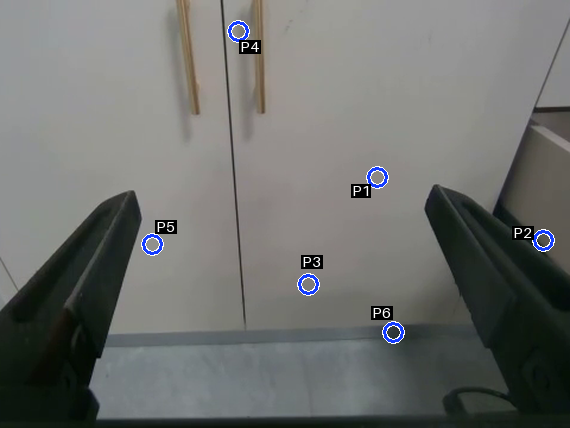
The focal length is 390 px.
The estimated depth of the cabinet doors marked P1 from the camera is 22.9 in.
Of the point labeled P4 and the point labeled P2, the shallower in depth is the point labeled P4.
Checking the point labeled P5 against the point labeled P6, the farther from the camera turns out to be the point labeled P6.
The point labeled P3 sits 27.8 in from the camera.
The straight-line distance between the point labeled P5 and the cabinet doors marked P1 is 14.5 in.
